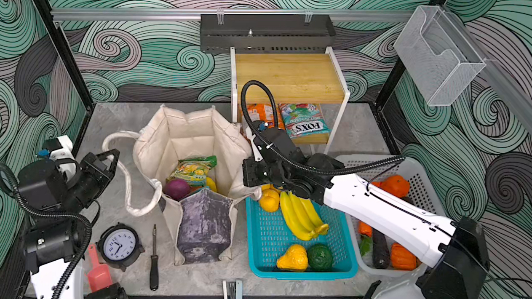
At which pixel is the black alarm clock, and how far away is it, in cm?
(118, 245), 84.6 cm
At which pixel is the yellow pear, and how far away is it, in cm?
(295, 257), 79.3 cm
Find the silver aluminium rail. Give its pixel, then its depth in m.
(392, 15), 0.965 m
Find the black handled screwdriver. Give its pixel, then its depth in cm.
(154, 261), 83.7 cm
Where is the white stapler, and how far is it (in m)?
(233, 290), 0.771 m
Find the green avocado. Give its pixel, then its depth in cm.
(319, 257), 79.8 cm
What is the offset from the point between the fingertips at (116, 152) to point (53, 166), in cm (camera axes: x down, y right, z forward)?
1.0, -3.9, -19.2
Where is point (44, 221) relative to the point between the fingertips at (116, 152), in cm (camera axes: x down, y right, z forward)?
10.0, -5.3, -19.1
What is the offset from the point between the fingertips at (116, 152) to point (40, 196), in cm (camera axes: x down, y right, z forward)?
5.2, -4.6, -21.5
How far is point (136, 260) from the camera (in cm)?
84.7
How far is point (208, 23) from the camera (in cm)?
97.4
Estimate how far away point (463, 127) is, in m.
0.863
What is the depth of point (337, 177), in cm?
52.7
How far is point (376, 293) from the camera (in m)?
0.646
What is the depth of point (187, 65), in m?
1.150
